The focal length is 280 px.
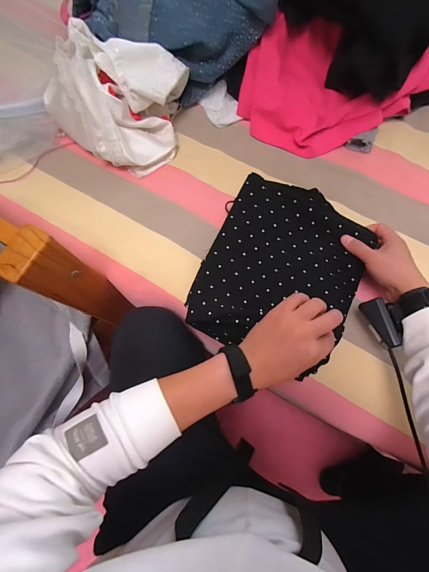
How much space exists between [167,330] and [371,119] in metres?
0.566

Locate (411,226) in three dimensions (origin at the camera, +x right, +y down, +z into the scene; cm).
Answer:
(35.6, -10.7, 50.3)

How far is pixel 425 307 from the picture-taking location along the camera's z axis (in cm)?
33.9

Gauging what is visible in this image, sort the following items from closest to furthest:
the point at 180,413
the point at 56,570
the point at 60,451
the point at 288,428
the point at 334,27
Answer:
the point at 56,570, the point at 60,451, the point at 180,413, the point at 334,27, the point at 288,428

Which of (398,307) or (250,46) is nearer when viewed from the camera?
(398,307)

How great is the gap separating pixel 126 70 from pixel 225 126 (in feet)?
0.671

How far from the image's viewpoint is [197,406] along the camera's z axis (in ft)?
1.050

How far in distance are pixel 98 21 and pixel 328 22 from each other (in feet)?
1.432

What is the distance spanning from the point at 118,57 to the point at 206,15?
0.167 meters

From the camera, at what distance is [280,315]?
0.343m

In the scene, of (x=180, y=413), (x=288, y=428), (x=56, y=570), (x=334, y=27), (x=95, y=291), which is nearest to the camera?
(x=56, y=570)

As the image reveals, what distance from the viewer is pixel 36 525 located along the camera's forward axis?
217 mm

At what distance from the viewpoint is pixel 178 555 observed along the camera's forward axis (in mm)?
239

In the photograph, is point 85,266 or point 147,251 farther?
point 147,251

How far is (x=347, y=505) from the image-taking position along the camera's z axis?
651 mm

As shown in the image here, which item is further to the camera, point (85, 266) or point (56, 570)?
point (85, 266)

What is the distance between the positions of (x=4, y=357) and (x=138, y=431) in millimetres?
404

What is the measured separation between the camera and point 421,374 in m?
0.315

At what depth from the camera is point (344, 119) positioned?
1.780ft

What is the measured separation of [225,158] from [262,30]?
0.711 feet

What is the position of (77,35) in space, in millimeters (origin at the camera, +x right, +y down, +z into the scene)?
(-271, -495, 570)

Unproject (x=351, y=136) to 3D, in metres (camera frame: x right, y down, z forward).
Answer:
(0.268, -0.291, 0.551)

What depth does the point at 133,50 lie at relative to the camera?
19.96 inches
